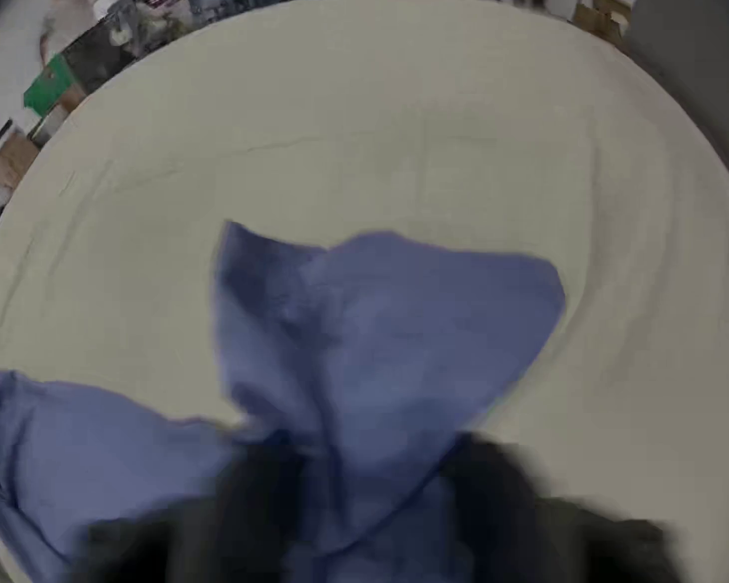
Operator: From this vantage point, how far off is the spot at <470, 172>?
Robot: 16.7 cm
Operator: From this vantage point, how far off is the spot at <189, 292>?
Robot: 15.6 cm
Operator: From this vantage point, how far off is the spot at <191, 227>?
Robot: 17.6 cm
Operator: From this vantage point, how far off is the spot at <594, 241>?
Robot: 14.0 cm
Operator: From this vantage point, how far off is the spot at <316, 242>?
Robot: 15.7 cm
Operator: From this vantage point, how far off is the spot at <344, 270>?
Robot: 10.6 cm
